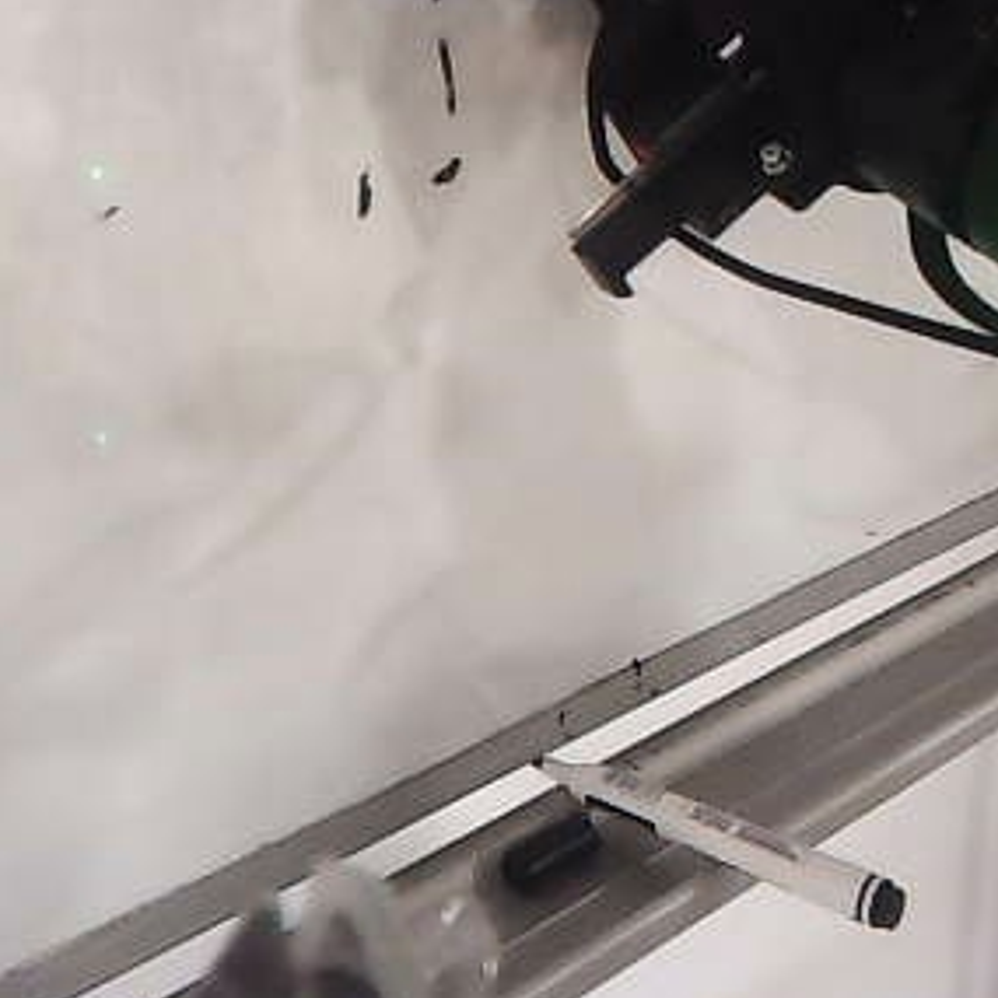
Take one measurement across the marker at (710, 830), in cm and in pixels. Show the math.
Actual size ≈ 12.3 cm
Opposite edges: (548, 760), (902, 913)
Size in the image = √((902 − 548)² + (913 − 760)²) = 386 px
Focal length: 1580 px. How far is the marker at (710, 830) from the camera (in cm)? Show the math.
Distance from the camera = focal length × actual size / size in the image = 1580 × 12.3 / 386 = 50.3 cm
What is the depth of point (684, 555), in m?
0.574
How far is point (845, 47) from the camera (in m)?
0.349
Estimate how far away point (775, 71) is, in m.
0.350
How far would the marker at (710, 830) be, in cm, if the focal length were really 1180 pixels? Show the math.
Distance from the camera = focal length × actual size / size in the image = 1180 × 12.3 / 386 = 37.6 cm
